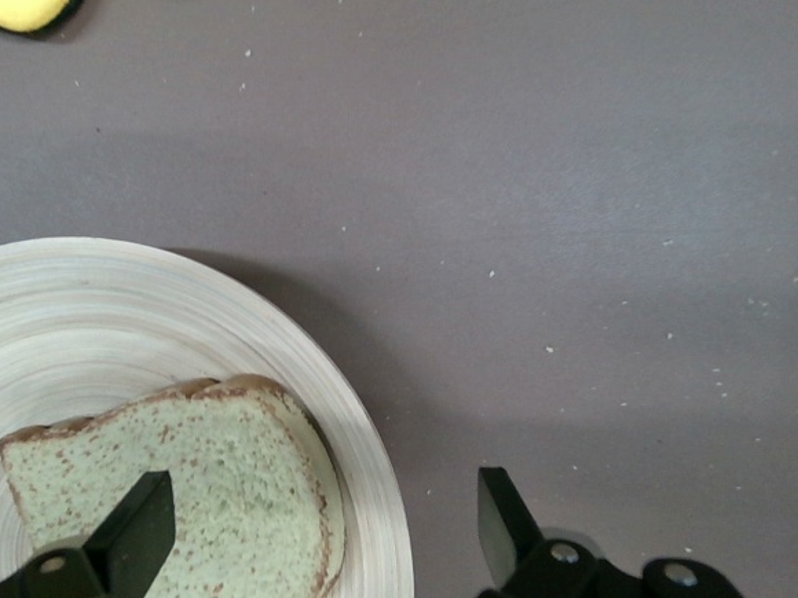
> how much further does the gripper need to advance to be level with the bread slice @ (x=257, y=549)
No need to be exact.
5 cm.
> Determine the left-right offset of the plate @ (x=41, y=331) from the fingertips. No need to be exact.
Left 13 cm.
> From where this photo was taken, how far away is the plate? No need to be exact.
24 cm.
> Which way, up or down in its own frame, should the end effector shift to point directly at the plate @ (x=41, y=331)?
Up.
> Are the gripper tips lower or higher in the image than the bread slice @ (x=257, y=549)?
Higher.
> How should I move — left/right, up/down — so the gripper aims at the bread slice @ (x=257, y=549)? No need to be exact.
Left 3 cm, down 5 cm.
